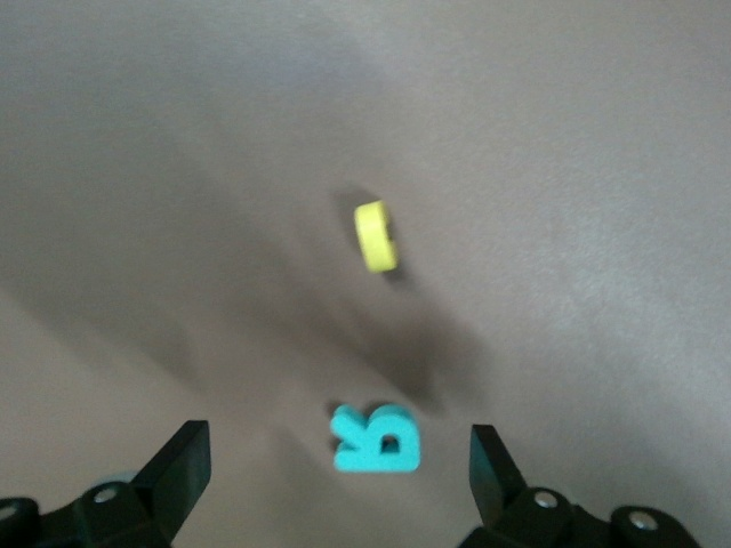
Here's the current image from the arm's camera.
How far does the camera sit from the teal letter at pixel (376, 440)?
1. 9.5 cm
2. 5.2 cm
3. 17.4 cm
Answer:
3. 17.4 cm
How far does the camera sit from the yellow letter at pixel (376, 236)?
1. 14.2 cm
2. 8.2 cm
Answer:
1. 14.2 cm
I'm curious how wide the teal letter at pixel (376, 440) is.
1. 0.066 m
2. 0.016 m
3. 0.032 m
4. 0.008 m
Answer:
3. 0.032 m
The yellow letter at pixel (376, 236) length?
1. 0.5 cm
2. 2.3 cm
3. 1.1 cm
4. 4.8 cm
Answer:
2. 2.3 cm
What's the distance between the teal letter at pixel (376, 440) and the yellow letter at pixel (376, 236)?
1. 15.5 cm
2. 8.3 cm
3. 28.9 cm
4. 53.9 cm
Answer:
2. 8.3 cm
